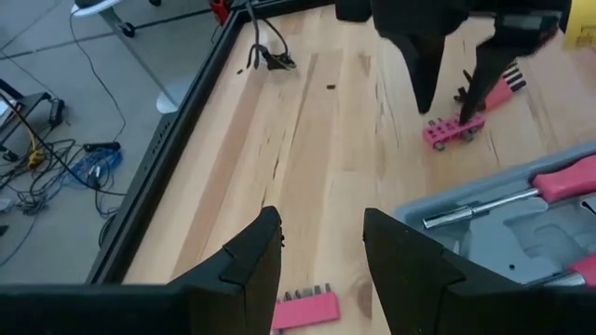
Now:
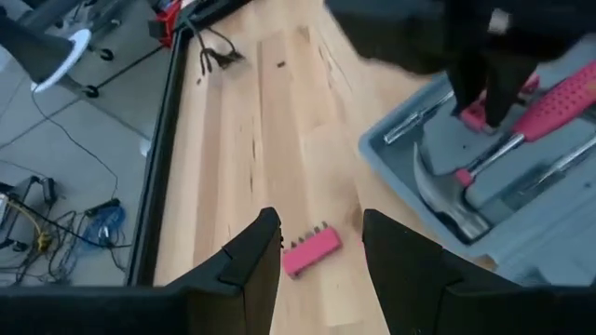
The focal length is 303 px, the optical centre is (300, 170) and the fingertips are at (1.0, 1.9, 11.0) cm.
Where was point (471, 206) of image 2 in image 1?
out of view
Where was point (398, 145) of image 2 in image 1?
[435, 234]
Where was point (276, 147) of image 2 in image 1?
[300, 175]
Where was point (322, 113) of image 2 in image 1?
[360, 158]
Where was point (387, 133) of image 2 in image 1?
[428, 216]
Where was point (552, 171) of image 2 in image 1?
out of view
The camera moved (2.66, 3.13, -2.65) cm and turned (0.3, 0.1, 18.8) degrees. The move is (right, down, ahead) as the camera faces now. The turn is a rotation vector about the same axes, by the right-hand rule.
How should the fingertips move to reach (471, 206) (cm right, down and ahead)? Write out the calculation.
Same point in image 1: out of view, so can't triangulate
Depth ~ 19.4 cm
Right of the camera ~ 11.1 cm
Down from the camera ~ 2.3 cm
From the fingertips = (right, down, depth) - fingertips = (11.1, 2.3, 19.4) - (1.0, 1.9, 11.0) = (10.1, 0.4, 8.4) cm
Would the fingertips close on that exact spot? no
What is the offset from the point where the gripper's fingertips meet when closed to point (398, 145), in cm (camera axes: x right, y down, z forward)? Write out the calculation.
Same point in image 1: (435, 234)
Lens distortion: small
With the camera's turn undone = (435, 234) rotated by (-0.3, -0.1, -18.8) degrees = (448, 189)
Disparity in x = 448 - 398 = 50 px
Pixels from centre = 448 - 300 = 148 px
Depth = (focal length * move right - pixels from centre * move ahead) / disparity = (303 * 2.66 - 148 * (-2.65)) / 50 = (805.98 - (-392.2)) / 50 = 1198.18 / 50 = 24.0 cm
Right of the camera = (x - centre x) * depth / focal length = (398 - 300) * 24.0 / 303 = 7.8 cm
Down from the camera = (y - centre y) * depth / focal length = (145 - 170) * 24.0 / 303 = -2.0 cm
From the fingertips = (right, down, depth) - fingertips = (7.8, -2.0, 24.0) - (1.0, 1.9, 11.0) = (6.8, -3.9, 13.0) cm
Would the fingertips close on that exact spot? no
